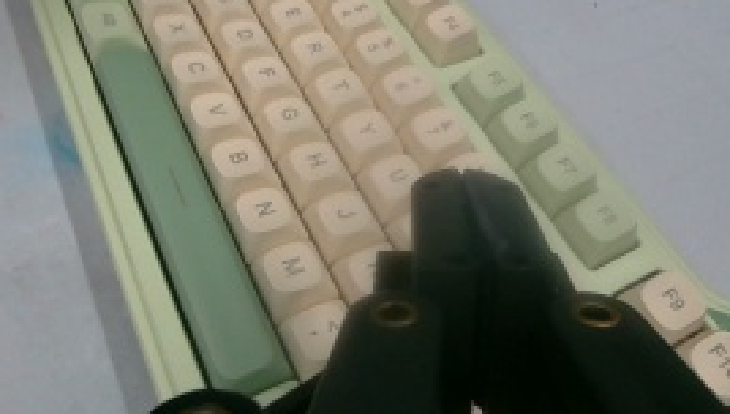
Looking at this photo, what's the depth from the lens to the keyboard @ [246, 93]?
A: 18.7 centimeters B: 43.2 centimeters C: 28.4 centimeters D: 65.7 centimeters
A
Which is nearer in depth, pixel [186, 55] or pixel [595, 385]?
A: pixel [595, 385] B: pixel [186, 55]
A
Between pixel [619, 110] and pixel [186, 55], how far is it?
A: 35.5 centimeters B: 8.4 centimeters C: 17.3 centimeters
C
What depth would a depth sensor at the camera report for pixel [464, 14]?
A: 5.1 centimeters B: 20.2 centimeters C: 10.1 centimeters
B
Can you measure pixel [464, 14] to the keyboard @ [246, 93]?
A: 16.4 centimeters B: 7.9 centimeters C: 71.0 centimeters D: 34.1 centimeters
B
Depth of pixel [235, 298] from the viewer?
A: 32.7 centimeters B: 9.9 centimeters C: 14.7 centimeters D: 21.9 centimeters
C
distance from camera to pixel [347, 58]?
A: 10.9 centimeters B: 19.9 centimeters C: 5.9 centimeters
B
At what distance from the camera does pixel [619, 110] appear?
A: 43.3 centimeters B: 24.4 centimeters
B
